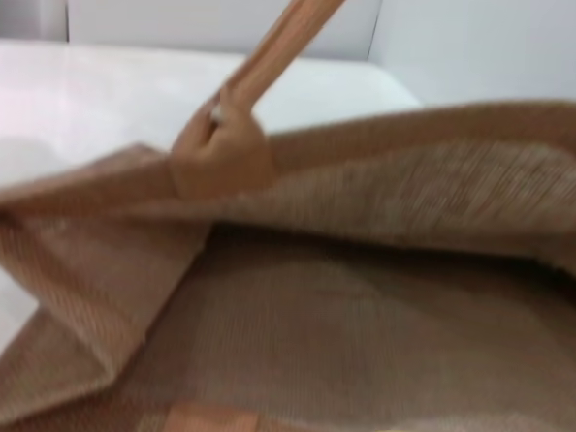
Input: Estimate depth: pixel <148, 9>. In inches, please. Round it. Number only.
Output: 28
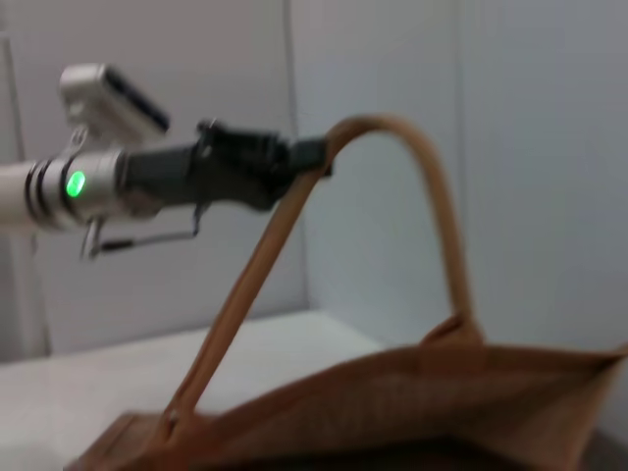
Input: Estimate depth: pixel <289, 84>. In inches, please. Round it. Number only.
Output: 37
